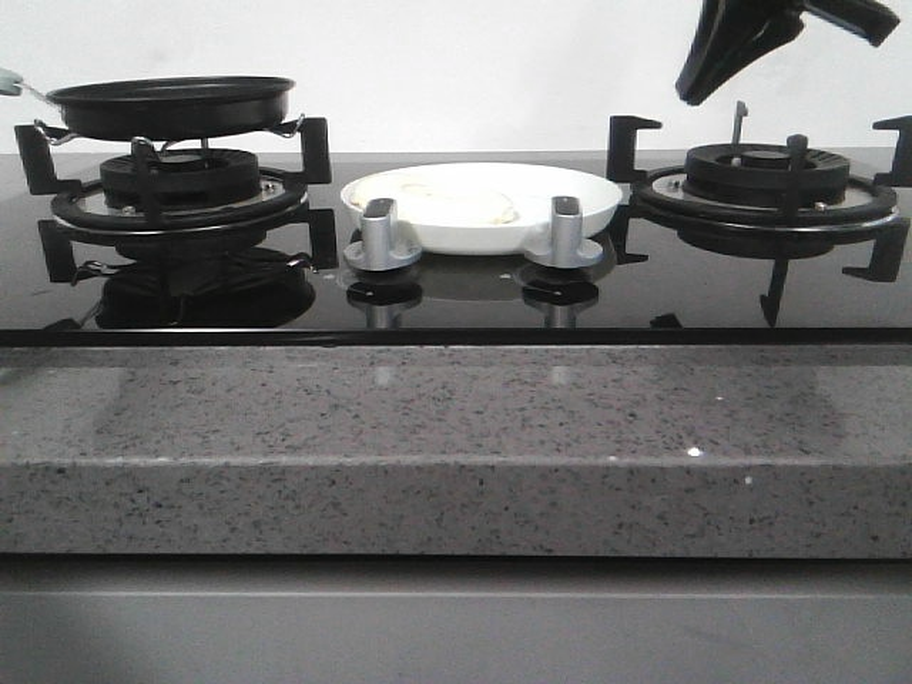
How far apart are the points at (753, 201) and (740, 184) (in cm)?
1.4
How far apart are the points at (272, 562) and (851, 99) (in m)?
0.78
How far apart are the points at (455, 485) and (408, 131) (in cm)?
61.4
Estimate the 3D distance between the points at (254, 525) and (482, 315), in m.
0.64
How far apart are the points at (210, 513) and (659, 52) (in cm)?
69.0
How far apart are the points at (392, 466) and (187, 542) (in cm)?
8.0
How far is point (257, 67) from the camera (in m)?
0.76
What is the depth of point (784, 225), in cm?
44.3
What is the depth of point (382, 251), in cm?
34.8
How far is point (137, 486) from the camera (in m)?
0.24
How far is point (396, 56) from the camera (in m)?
0.75
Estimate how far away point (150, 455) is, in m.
0.23
